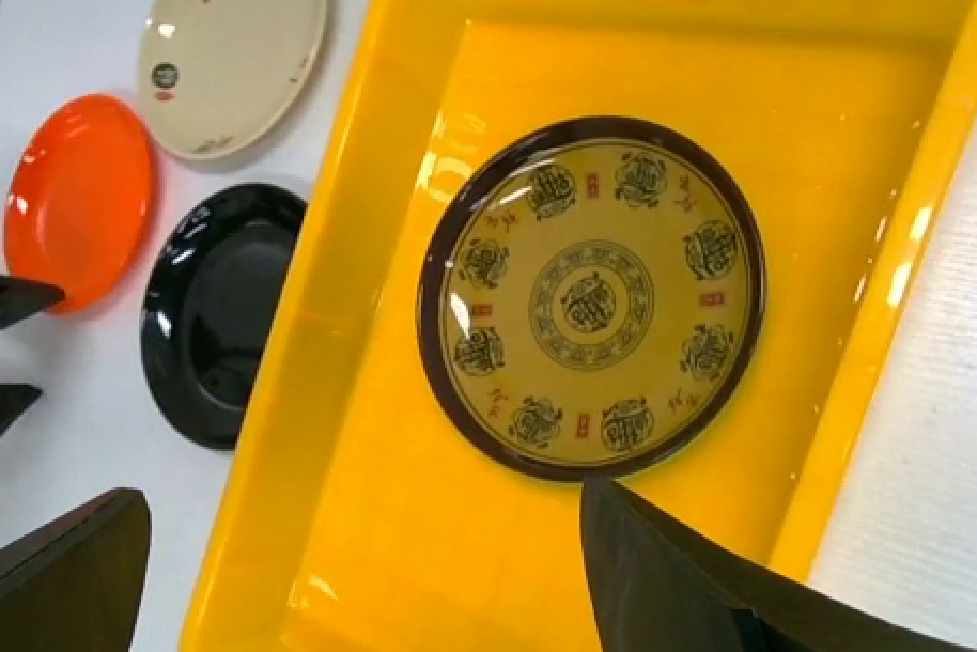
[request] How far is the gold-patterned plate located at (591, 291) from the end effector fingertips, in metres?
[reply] ~0.230 m.
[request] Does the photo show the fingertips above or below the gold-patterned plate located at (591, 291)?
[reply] Below.
